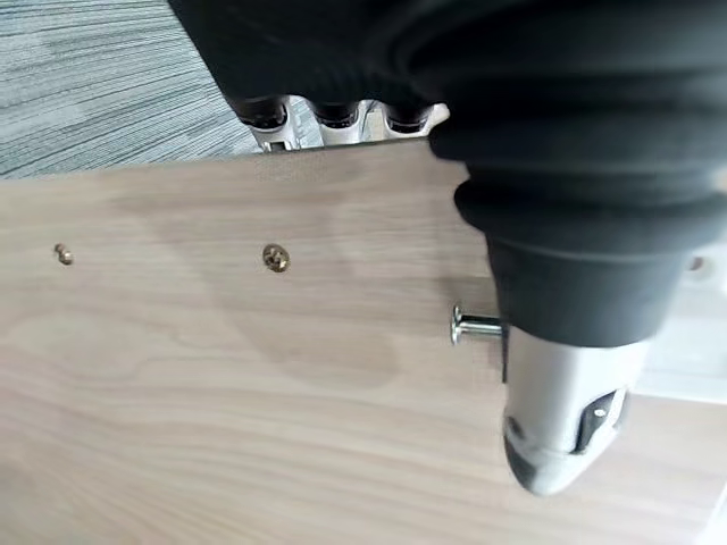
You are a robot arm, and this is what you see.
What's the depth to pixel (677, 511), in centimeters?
From the lens, pixel (677, 511) is about 9.7 cm away.

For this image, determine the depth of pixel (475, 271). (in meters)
The z-distance from the camera to pixel (475, 271) is 0.089 m.

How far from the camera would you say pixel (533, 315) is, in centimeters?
The estimated depth of pixel (533, 315) from the camera is 6.1 cm.

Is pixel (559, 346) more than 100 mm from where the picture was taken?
no

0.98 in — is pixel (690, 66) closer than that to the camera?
no

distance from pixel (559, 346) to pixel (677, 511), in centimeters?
Pixel (559, 346) and pixel (677, 511) are 8.1 cm apart.

